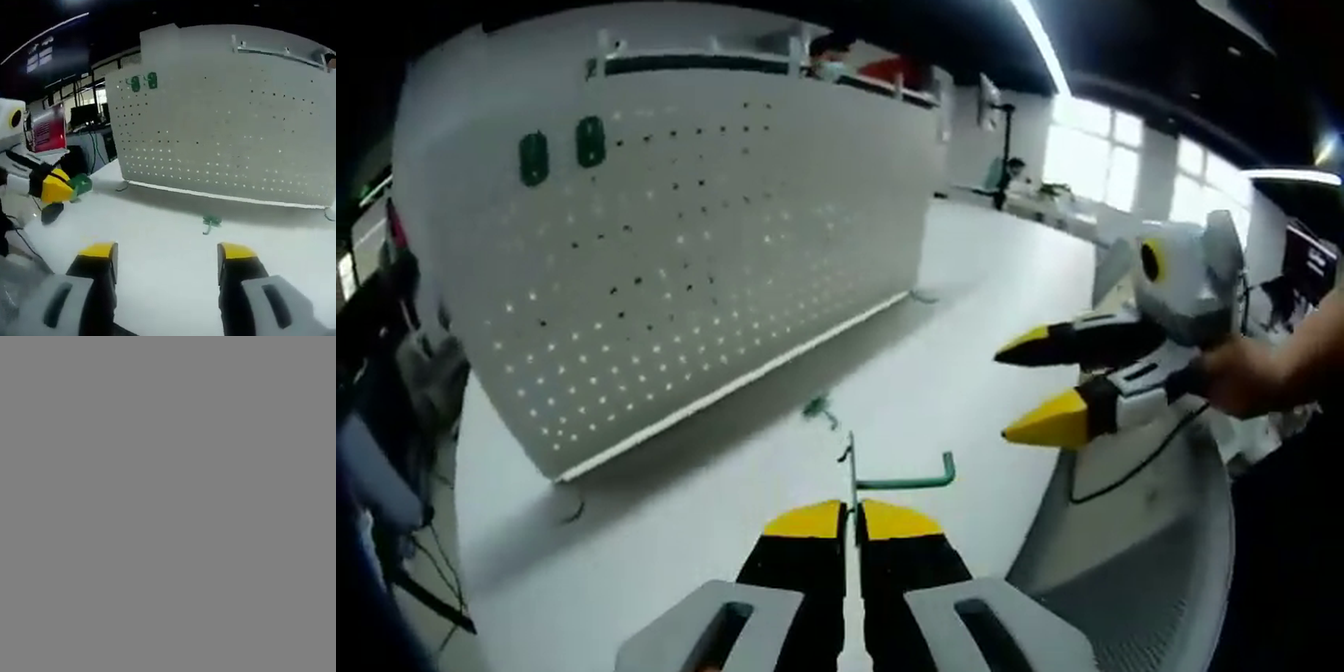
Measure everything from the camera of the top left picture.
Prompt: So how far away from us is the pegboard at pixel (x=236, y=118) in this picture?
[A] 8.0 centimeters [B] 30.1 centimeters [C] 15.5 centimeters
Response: [B] 30.1 centimeters

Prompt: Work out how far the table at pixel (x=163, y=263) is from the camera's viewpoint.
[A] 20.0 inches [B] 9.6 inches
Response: [B] 9.6 inches

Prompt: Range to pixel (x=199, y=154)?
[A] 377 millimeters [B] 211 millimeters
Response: [A] 377 millimeters

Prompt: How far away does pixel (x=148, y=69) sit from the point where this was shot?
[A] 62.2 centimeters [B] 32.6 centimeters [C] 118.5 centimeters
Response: [B] 32.6 centimeters

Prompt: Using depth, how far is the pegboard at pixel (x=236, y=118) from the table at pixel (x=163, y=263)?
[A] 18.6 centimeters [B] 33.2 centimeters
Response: [B] 33.2 centimeters

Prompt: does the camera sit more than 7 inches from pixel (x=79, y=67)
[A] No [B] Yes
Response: [B] Yes

